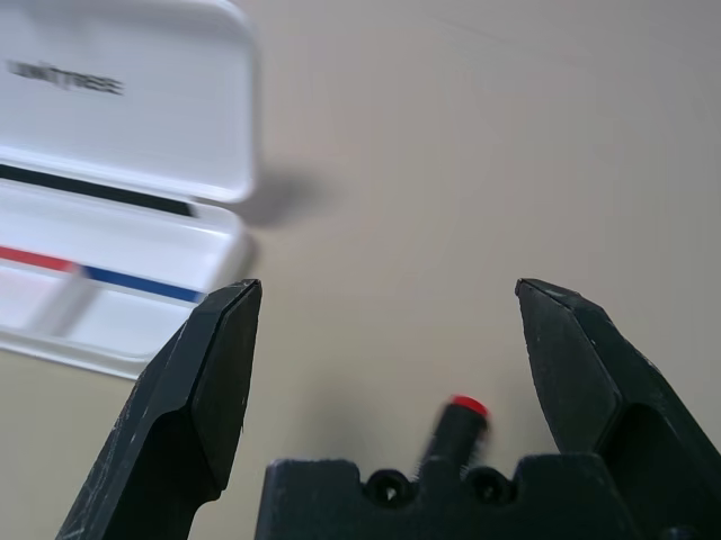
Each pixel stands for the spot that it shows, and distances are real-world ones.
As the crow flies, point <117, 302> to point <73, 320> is two centimetres.
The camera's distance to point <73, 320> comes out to nineteen centimetres.
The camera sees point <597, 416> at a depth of eight centimetres.
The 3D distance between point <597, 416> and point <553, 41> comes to forty centimetres.
